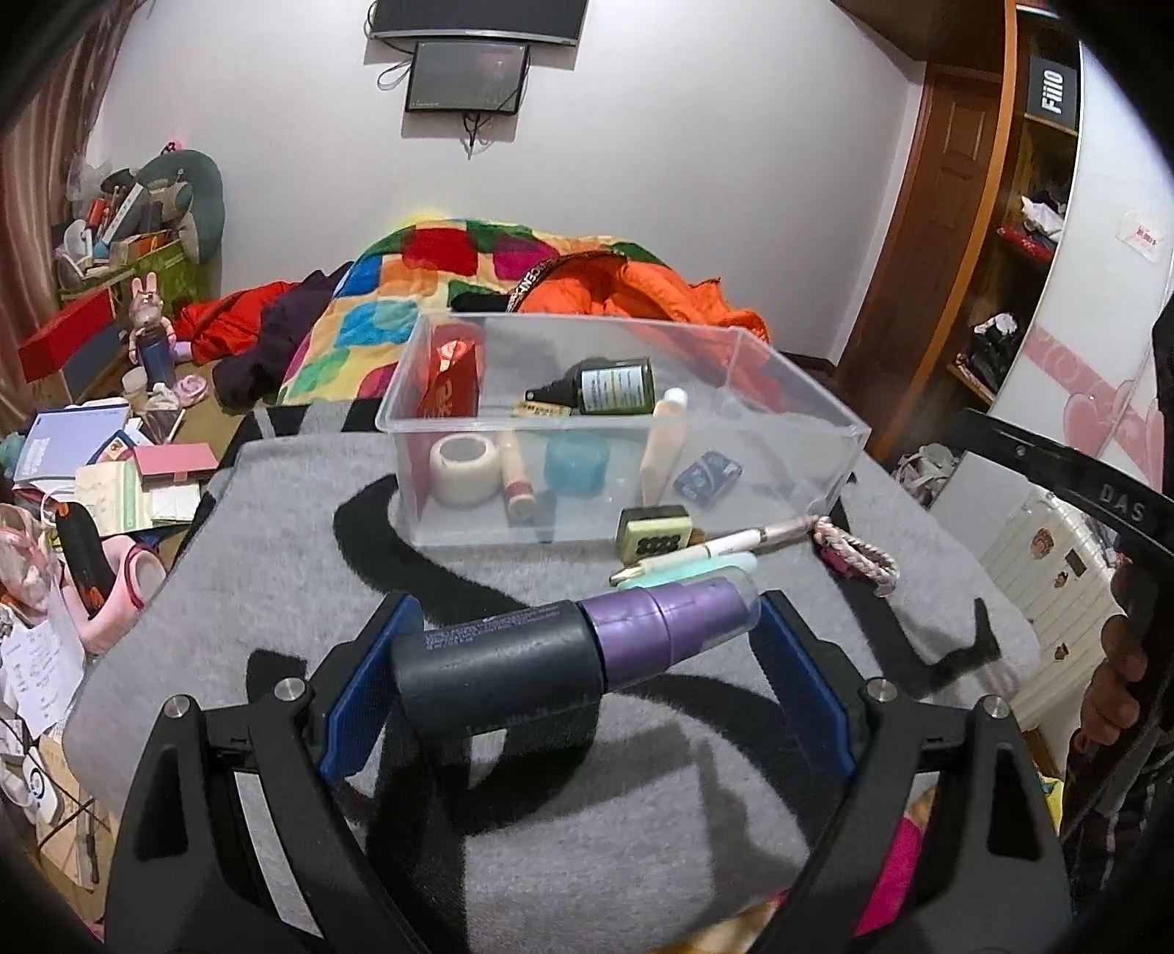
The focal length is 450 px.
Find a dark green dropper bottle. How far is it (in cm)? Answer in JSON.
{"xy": [602, 386], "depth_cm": 30.7}
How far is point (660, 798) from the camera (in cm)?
12.7
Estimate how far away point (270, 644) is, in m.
0.149
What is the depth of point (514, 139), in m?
1.310
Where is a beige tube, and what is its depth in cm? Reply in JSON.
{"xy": [664, 439], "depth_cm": 20.2}
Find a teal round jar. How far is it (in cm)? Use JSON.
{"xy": [577, 456], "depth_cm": 19.9}
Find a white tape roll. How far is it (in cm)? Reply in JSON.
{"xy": [465, 458], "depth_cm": 18.8}
